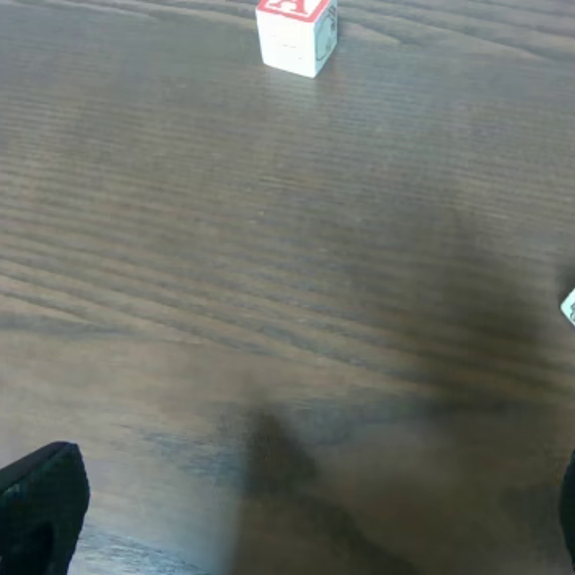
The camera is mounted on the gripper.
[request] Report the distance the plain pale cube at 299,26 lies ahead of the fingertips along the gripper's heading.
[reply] 19.4 cm
